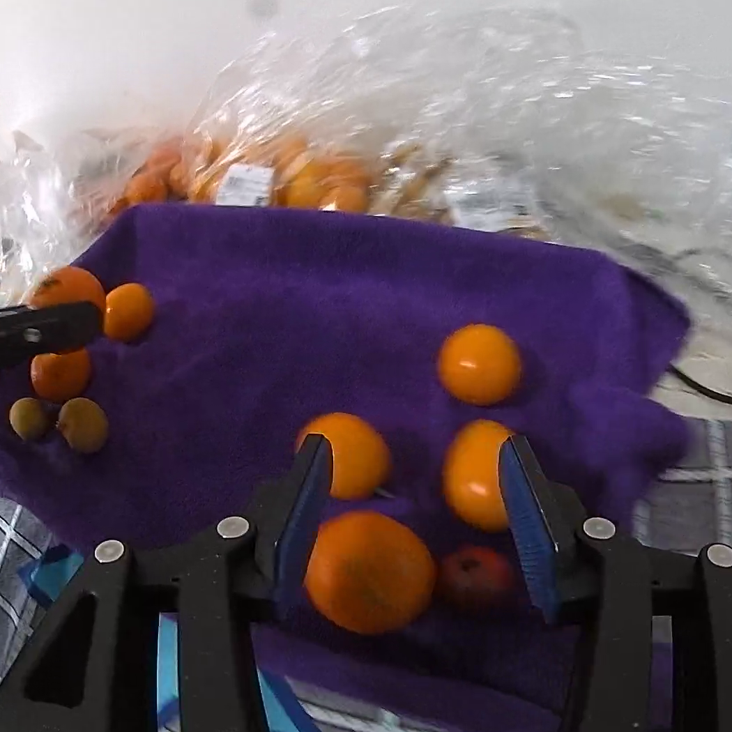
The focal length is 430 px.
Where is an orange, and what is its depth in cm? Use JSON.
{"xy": [346, 455], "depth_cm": 14.7}
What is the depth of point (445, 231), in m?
0.219
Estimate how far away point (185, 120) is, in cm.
36.6
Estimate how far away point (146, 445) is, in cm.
16.9
